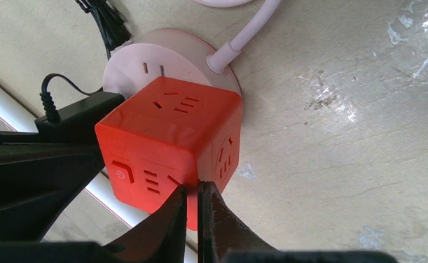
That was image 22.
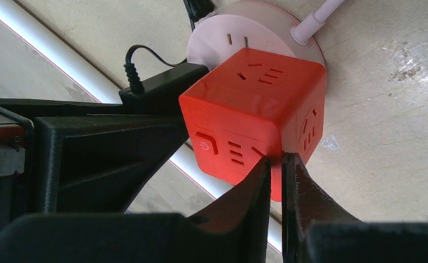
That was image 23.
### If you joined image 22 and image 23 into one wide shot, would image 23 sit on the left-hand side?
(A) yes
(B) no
A

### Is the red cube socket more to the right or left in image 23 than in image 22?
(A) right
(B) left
A

